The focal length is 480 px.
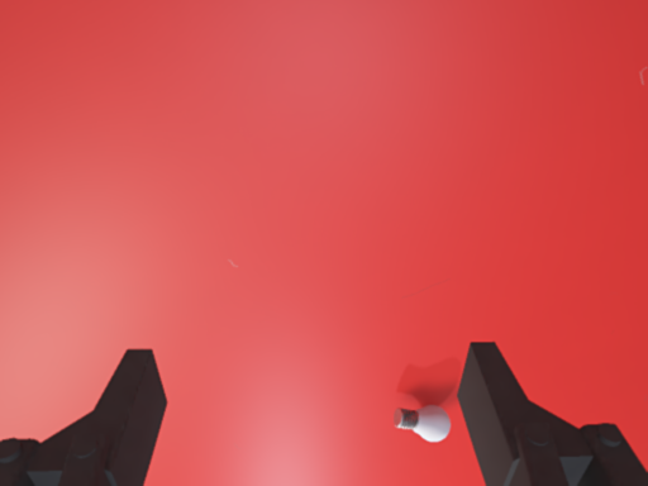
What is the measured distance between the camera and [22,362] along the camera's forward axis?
0.259m

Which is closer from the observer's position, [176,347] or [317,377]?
[176,347]

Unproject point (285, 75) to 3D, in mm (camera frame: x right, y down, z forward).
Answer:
(-14, -61, 175)

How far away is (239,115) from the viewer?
18.3cm

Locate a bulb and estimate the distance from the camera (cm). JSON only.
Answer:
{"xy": [424, 422], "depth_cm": 29.8}

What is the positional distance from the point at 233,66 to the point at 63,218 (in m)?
0.101

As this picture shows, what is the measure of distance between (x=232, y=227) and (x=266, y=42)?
0.081 meters

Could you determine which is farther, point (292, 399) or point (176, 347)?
point (292, 399)

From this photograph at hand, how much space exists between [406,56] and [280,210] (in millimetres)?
82

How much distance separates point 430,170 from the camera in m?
0.204

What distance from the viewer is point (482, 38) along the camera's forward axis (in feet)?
0.564

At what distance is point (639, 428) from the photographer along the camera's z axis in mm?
354

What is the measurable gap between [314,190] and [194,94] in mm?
62

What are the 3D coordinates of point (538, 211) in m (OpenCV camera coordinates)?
(0.100, -0.014, 0.222)

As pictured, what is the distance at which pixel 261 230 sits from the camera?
217mm

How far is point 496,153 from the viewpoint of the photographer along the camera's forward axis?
0.201 meters

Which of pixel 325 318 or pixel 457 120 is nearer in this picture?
pixel 457 120

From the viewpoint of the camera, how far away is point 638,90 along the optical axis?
0.189 metres
